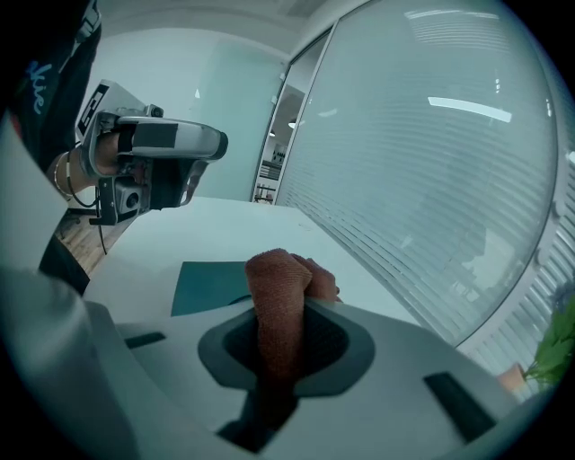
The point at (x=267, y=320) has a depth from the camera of 3 in.
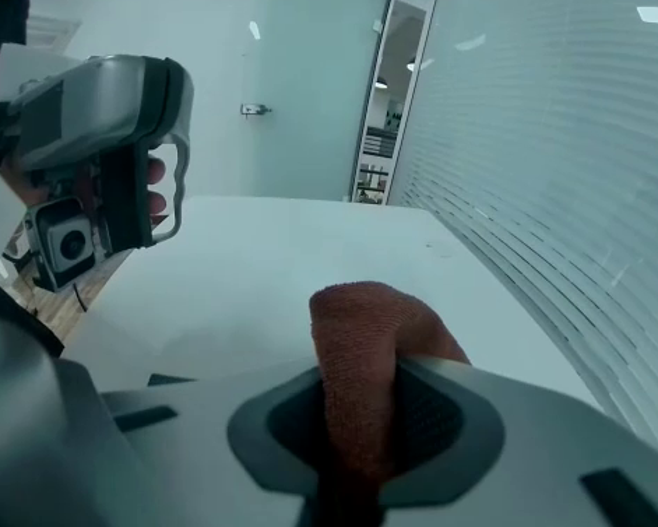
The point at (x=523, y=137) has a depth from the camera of 9 in.
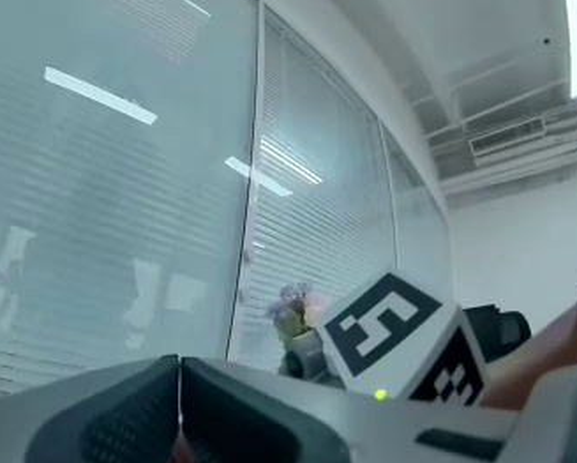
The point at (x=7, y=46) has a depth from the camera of 10 in.
